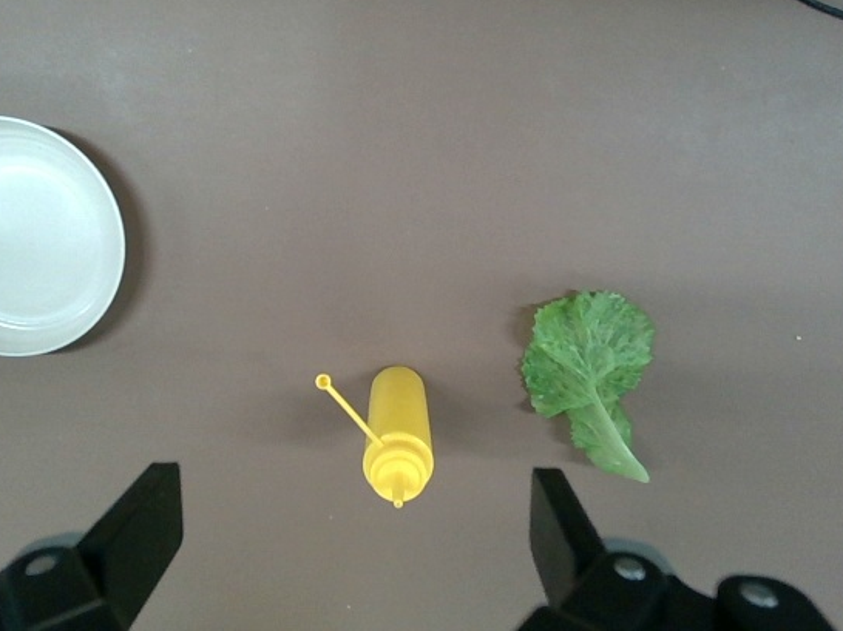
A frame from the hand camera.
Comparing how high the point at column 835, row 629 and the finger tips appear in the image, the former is lower.
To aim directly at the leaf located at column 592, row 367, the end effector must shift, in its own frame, down.
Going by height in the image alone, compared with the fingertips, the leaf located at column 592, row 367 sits higher.
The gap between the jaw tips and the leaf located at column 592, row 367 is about 391 millimeters.
